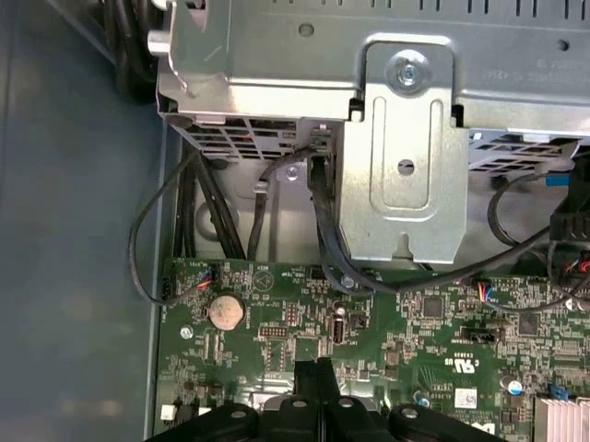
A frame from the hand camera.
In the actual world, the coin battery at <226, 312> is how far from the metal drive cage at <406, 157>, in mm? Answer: 134 mm
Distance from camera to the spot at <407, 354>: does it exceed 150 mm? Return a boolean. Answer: true
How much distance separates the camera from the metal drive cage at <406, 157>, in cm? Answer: 13.8 cm
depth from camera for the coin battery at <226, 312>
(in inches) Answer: 8.4 in
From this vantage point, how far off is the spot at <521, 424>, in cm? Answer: 21.6 cm
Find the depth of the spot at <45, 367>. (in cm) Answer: 12.0 cm
